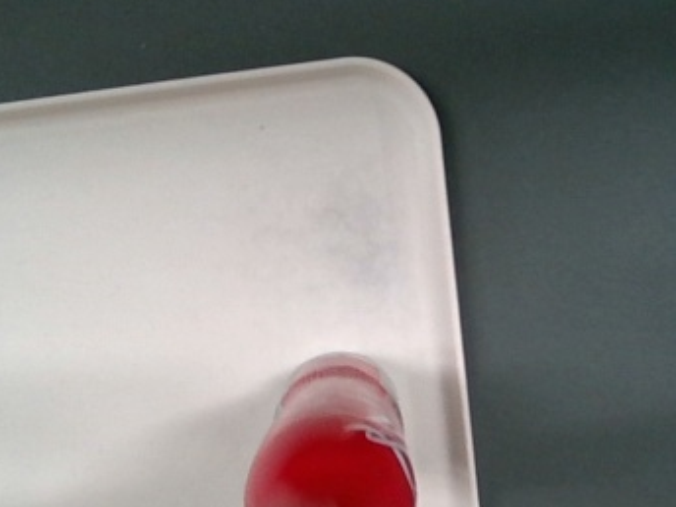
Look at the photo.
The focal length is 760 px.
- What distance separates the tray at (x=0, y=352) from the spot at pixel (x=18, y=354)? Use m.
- 0.008 metres
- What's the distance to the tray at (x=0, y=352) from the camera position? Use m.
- 0.324 metres
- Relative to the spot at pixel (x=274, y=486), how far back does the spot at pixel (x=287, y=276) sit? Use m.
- 0.122 metres
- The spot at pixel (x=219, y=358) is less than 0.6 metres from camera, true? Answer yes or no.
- yes
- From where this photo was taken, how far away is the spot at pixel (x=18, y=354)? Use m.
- 0.324 metres
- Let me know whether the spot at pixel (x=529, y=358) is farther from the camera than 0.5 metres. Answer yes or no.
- no
